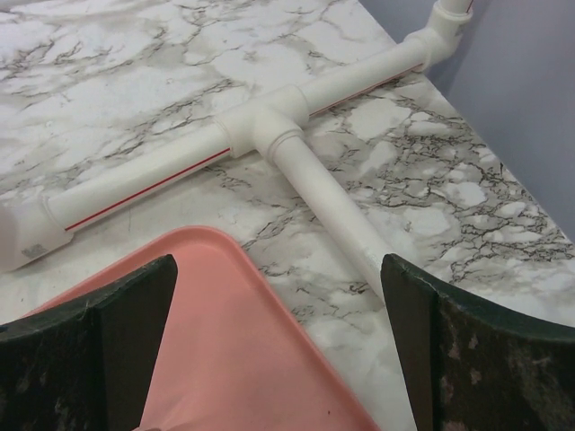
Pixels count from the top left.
How far does the camera sit from the spot at 390,188?
10.3 inches
Answer this for the image: the spot at 40,70 closer to the camera than the spot at 398,21?
yes
How far does the camera sit from the spot at 414,248?
9.4 inches
How far does the camera sit from the spot at 288,245?
9.2 inches
